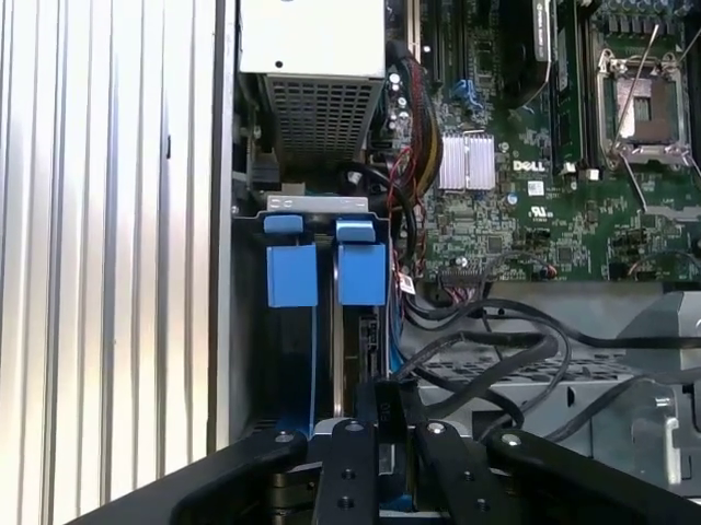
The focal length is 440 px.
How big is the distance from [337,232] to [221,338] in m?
0.06

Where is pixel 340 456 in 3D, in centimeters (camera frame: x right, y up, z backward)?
(-0.2, -4.2, -9.7)

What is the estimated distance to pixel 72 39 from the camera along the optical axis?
33.0cm

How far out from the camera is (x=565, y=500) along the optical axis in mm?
87

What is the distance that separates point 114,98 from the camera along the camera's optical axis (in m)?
0.33

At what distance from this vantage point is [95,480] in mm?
306

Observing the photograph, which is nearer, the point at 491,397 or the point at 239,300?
the point at 239,300

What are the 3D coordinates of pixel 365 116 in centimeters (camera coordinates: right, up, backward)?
(0.8, 7.9, -22.6)

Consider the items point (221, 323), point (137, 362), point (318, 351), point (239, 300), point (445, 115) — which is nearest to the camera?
point (221, 323)

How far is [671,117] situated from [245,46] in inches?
14.23

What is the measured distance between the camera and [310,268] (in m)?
0.19

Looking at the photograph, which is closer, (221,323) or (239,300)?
(221,323)

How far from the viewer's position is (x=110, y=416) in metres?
0.31

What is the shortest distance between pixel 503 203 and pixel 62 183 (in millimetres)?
333

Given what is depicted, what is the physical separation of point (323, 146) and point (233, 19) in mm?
100

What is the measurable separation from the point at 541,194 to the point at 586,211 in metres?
0.04

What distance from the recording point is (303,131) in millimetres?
245

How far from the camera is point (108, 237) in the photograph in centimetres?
32.0

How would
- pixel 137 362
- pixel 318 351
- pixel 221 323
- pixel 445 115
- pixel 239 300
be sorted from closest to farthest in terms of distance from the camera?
pixel 221 323 < pixel 239 300 < pixel 318 351 < pixel 137 362 < pixel 445 115

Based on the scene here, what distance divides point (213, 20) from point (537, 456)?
1.243 feet

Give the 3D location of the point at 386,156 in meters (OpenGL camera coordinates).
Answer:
(0.026, 0.079, -0.306)

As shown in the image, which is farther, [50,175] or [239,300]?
[50,175]

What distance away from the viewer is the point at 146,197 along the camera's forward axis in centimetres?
32.7
